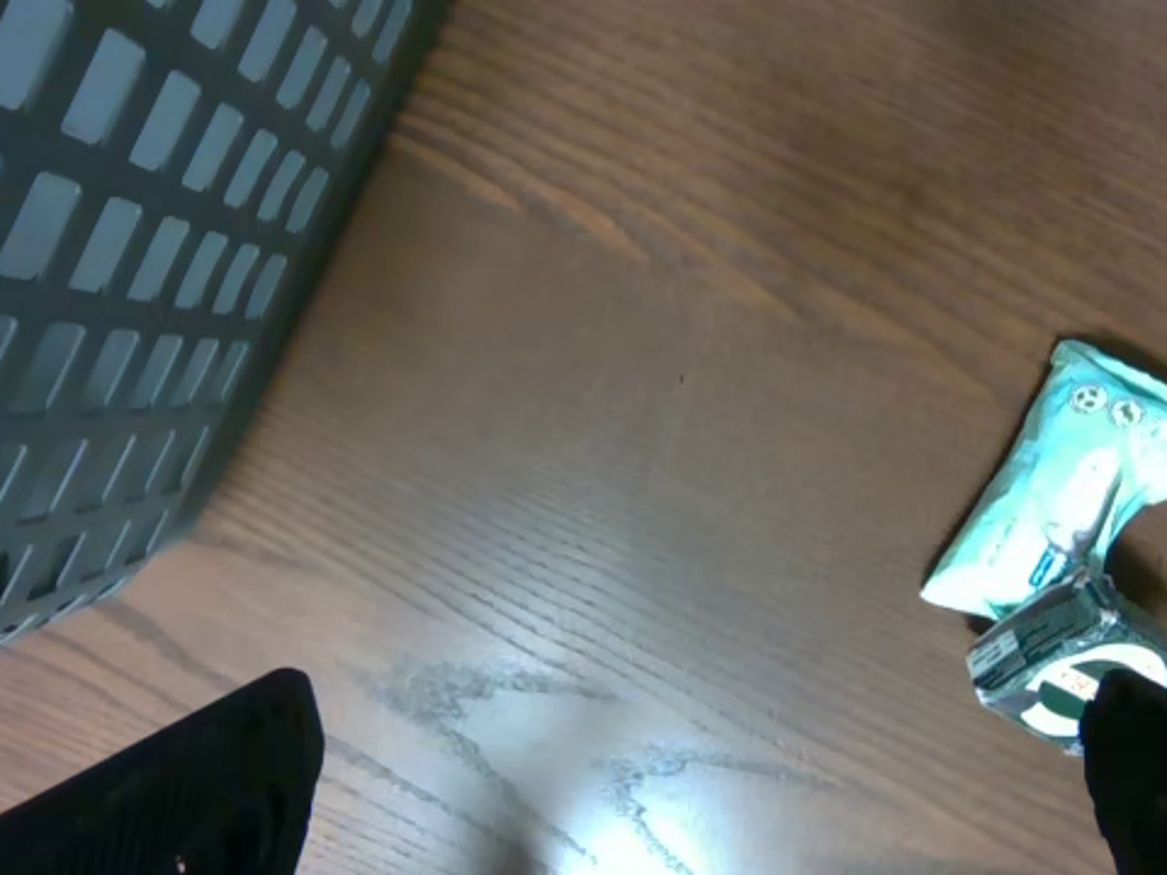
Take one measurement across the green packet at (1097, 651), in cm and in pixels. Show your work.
Physical span ≈ 7.0 cm
Opposite edges: (989, 707), (1156, 622)
Apparent span = √((1156 − 989)² + (707 − 622)²) = 187 px
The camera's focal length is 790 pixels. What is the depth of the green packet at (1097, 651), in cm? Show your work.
Distance = focal length × physical span ÷ apparent span = 790 × 7.0 ÷ 187 = 29.6 cm
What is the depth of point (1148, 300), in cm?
33.7
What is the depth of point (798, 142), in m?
0.337
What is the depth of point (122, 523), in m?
0.280
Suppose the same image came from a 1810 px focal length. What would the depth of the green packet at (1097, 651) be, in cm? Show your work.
Distance = focal length × physical span ÷ apparent span = 1810 × 7.0 ÷ 187 = 67.8 cm
